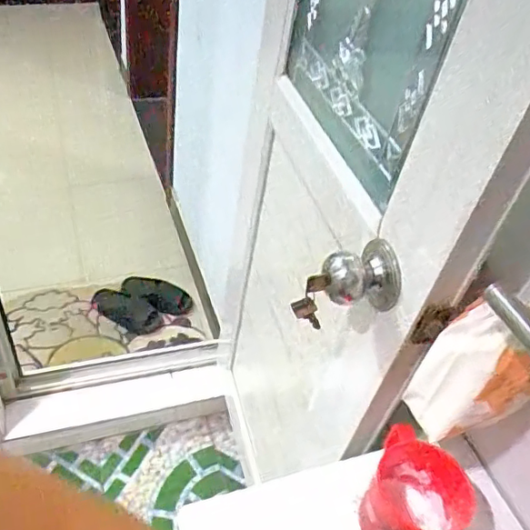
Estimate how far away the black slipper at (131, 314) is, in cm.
179.6
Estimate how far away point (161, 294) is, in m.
1.804
